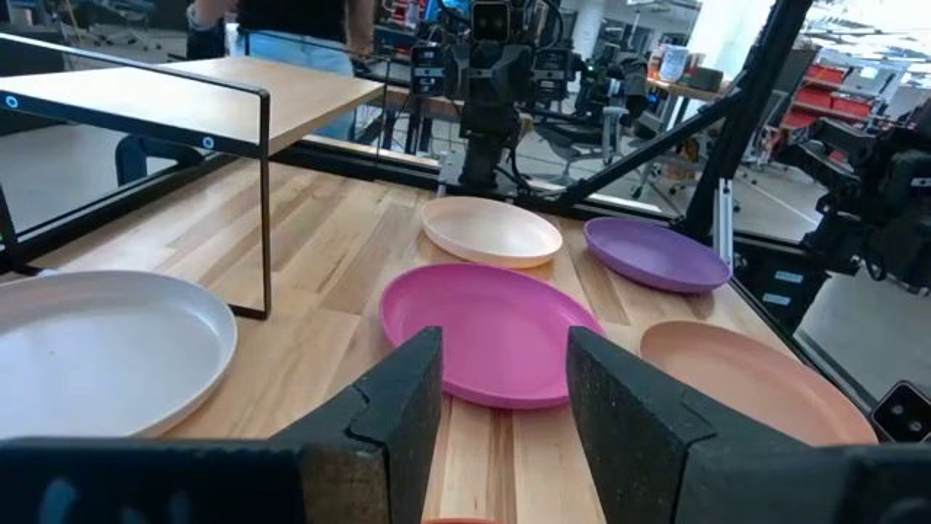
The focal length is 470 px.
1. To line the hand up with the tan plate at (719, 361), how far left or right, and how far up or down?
right: 23.3 cm / down: 18.8 cm
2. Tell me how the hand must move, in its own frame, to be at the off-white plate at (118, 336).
left: 26.1 cm / down: 10.6 cm / forward: 19.8 cm
